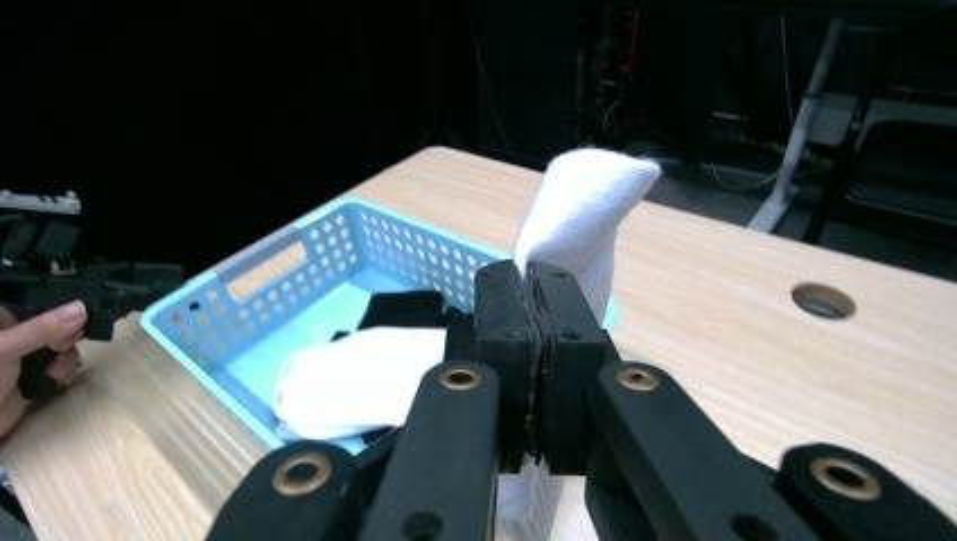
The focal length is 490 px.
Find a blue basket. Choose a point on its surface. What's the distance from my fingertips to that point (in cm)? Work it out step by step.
Where the fingertips would meet: at (516, 307), depth ≈ 11.2 cm
Blue basket: at (353, 253), depth ≈ 49.9 cm
Ahead = object depth - fingertip depth = 49.9 - 11.2 = 38.7 cm
Right of the fingertips ≈ -13.4 cm
Down from the fingertips ≈ -2.7 cm
Total distance = sqrt(ahead^2 + right^2 + down^2) = sqrt(38.7^2 + (-13.4)^2 + (-2.7)^2) = 41.0 cm
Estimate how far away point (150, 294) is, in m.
0.401
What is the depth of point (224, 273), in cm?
40.1
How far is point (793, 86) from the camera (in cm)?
173.9
